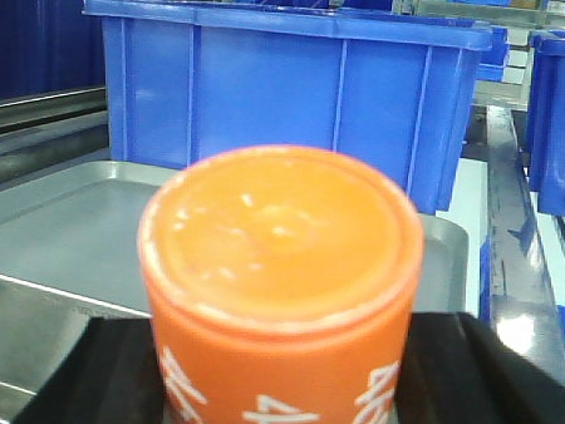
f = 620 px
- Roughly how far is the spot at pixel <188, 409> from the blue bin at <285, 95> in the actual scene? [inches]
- 18.0 inches
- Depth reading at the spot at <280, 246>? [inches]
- 3.6 inches
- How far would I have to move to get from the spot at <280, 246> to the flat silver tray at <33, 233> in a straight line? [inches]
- 16.2 inches
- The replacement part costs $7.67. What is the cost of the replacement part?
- $7.67
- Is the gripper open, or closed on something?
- Closed on something
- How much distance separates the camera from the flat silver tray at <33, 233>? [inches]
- 18.0 inches
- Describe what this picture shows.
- A rounded orange object is up close between dark gripper fingers, with a grey tray-like surface and blue containers behind it.
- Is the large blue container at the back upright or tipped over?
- The large blue container is standing upright.
